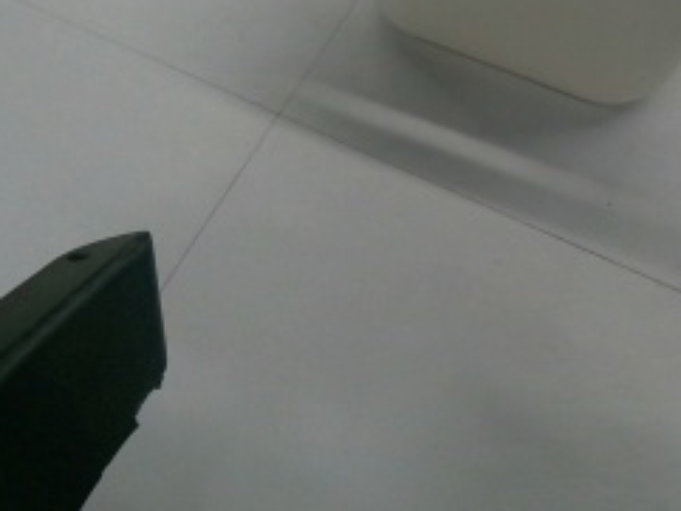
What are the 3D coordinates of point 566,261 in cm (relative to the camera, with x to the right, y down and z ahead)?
(5.9, 0.1, 15.5)

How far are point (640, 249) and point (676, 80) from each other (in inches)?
2.18

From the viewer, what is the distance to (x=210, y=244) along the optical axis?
0.17m

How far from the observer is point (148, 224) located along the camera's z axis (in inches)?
6.76

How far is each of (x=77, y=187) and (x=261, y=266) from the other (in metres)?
0.06

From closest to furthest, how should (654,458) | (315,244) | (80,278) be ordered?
(80,278) → (654,458) → (315,244)

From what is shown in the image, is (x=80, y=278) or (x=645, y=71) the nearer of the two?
(x=80, y=278)

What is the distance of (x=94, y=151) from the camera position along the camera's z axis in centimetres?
18.1

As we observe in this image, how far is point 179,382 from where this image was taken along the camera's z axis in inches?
6.17

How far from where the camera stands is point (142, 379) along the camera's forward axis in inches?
3.47

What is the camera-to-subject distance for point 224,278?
164 mm

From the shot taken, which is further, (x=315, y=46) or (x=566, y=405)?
(x=315, y=46)

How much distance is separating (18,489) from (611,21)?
5.35 inches

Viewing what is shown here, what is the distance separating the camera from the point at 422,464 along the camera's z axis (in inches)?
5.67

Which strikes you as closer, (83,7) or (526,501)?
(526,501)

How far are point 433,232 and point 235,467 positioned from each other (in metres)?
0.07

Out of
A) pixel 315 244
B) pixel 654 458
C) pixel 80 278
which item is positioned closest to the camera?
pixel 80 278

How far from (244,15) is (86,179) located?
0.07m

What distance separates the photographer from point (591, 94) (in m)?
0.16

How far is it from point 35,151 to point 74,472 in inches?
5.34

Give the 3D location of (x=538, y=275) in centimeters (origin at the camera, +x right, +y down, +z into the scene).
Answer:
(5.1, 0.5, 15.5)

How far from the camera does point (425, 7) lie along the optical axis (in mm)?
158

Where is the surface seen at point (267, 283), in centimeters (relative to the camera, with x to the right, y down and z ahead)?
(-1.9, 0.7, 16.2)
